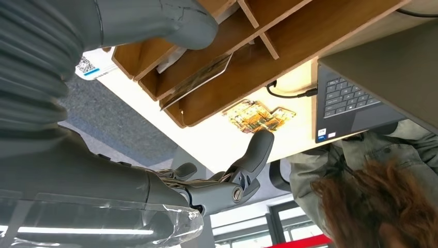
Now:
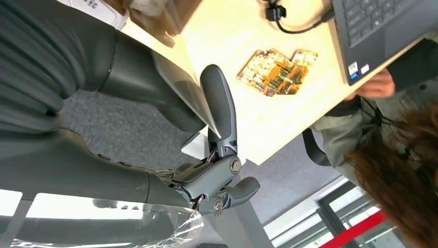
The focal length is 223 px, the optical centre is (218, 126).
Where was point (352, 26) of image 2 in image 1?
[329, 104]
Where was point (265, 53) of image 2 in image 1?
[251, 103]
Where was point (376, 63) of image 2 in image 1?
[342, 133]
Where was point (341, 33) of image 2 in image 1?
[319, 107]
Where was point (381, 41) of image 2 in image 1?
[350, 119]
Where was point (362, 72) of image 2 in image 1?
[329, 136]
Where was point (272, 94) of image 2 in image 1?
[248, 132]
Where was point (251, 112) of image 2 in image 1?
[225, 140]
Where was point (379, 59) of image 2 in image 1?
[346, 131]
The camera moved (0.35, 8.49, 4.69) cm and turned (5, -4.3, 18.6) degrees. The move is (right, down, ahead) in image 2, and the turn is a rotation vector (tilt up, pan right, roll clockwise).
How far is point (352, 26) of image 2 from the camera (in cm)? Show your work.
In image 1: (329, 104)
Lens distortion: small
Without the rotation = (329, 104) rotated by (-5, 4.3, -18.6) degrees = (339, 85)
Disparity in y = 85 - 26 = 59 px
Pixels from centre = 85 - 126 = -41 px
Depth = (focal length * move down - pixels from centre * move ahead) / disparity = (223 * 8.49 - (-41) * 4.69) / 59 = (1893.27 - (-192.29)) / 59 = 2085.56 / 59 = 35.3 cm
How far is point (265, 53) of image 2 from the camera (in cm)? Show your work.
In image 1: (251, 103)
Lens distortion: small
Without the rotation = (251, 103) rotated by (-5, 4.3, -18.6) degrees = (262, 110)
Disparity in y = 110 - 53 = 57 px
Pixels from centre = 110 - 126 = -16 px
Depth = (focal length * move down - pixels from centre * move ahead) / disparity = (223 * 8.49 - (-16) * 4.69) / 57 = (1893.27 - (-75.04)) / 57 = 1968.31 / 57 = 34.5 cm
